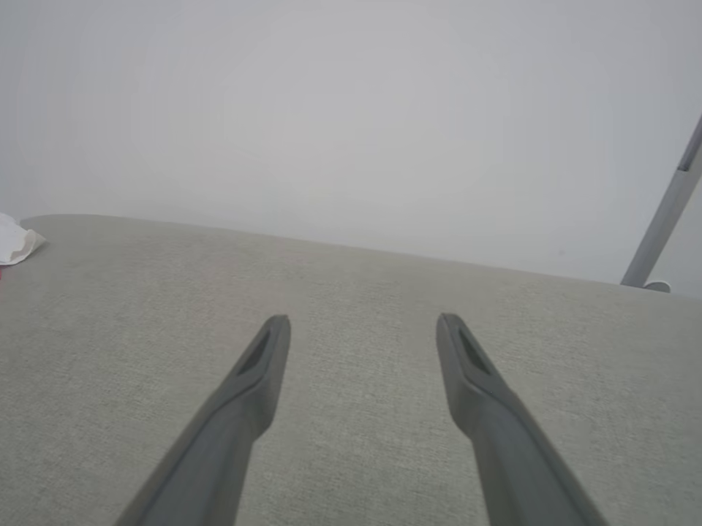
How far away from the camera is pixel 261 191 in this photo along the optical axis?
0.63 meters

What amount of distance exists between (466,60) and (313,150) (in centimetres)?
25.2

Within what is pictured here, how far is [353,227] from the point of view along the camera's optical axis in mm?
628

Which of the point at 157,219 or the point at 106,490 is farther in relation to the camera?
the point at 157,219

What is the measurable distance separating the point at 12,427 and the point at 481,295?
0.40 meters

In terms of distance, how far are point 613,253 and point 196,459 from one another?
0.66 metres

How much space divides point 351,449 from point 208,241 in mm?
344

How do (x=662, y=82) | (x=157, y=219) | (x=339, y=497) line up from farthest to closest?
(x=157, y=219), (x=662, y=82), (x=339, y=497)

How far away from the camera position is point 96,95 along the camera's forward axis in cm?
60.8

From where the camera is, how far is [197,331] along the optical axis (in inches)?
12.28

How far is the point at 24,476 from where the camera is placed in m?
0.22

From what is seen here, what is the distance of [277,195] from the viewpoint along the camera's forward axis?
62.9 cm

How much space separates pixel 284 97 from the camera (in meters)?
0.55

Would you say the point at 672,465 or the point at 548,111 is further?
the point at 548,111

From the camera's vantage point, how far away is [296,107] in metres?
0.55

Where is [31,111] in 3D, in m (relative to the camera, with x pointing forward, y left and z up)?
(0.652, 0.589, 0.280)

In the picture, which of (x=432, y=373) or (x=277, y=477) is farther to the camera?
(x=432, y=373)

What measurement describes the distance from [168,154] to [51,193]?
315 millimetres

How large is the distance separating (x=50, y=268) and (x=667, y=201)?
84.0 centimetres

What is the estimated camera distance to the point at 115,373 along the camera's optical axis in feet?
0.90

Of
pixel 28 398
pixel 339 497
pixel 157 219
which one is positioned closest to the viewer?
pixel 339 497

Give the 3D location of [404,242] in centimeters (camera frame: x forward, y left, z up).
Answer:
(62.2, -9.2, 3.5)

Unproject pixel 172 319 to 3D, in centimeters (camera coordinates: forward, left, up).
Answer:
(32.6, 16.0, -5.1)
